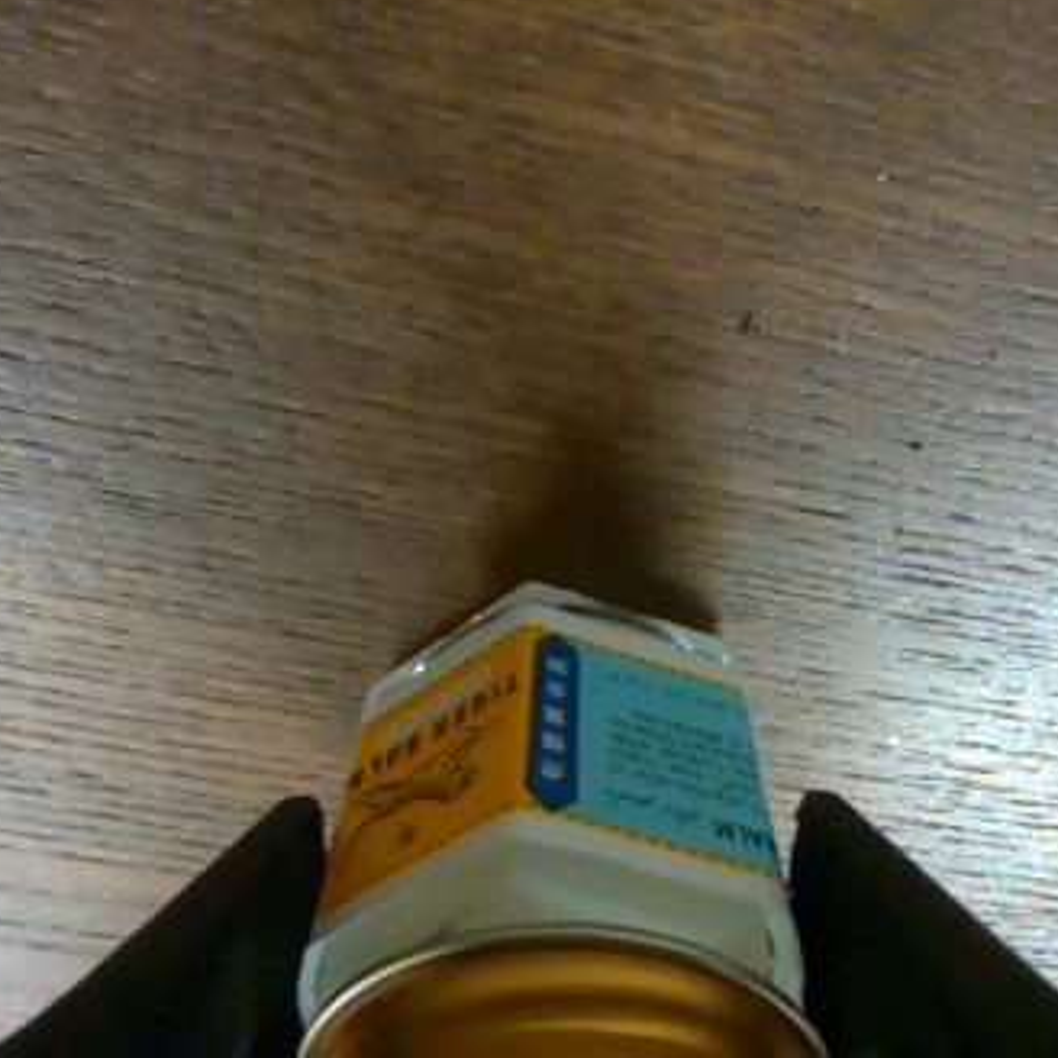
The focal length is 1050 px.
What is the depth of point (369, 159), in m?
0.090
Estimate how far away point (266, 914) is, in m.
0.077
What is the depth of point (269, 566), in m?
0.112
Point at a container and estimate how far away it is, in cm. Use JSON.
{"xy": [556, 911], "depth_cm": 7.0}
